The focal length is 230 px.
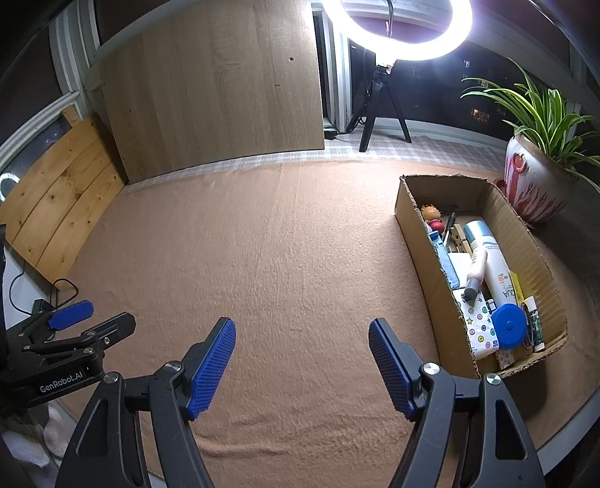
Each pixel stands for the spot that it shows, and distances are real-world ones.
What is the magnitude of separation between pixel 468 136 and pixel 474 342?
622mm

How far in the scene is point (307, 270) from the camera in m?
0.276

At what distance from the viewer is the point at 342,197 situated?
0.349 meters

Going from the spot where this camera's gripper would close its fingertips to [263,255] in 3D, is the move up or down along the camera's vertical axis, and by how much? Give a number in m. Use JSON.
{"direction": "up", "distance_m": 0.042}

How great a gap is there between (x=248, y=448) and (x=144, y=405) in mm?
166

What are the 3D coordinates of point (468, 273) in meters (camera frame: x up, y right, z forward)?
(-0.014, 0.177, 0.199)

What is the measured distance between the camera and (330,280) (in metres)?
0.263

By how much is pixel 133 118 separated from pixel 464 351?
2.443 feet

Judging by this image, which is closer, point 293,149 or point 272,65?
point 272,65

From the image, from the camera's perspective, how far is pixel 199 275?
11.40 inches

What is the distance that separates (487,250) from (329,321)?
0.705 feet

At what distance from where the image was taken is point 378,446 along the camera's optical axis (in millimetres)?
152

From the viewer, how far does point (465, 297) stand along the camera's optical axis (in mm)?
189

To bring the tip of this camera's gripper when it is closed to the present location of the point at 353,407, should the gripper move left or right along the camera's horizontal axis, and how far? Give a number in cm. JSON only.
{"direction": "right", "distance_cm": 4.7}

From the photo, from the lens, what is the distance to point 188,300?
26.8cm

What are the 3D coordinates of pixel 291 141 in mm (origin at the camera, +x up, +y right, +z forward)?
(252, -20, 447)

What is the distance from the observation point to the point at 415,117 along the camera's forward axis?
0.491 metres

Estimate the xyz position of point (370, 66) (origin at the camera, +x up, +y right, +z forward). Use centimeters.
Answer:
(43.8, 15.7, 37.1)

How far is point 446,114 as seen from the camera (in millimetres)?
459

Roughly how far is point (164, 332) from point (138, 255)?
170mm

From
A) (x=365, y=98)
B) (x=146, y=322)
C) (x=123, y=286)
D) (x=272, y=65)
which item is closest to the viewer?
(x=146, y=322)

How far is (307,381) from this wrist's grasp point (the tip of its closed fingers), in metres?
0.106

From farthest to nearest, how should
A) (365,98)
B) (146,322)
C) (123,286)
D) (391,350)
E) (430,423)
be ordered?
(365,98)
(123,286)
(146,322)
(391,350)
(430,423)

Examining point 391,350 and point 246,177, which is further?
point 246,177

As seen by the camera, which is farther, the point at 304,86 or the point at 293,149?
the point at 293,149

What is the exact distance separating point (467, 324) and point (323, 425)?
164 millimetres

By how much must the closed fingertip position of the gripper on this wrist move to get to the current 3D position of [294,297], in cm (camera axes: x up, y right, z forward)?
(-0.5, -0.8, 12.7)
